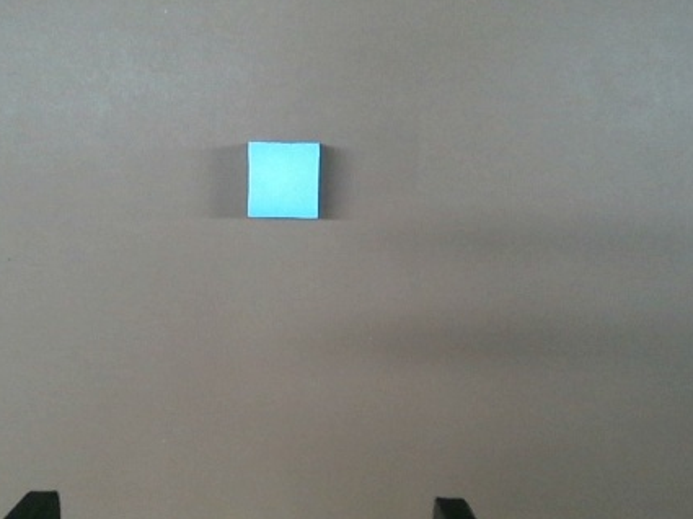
For the sky-blue cube seen at (284, 168), the width is 56 millimetres.
Seen from the camera, the sky-blue cube seen at (284, 168) lies at a depth of 518 millimetres.
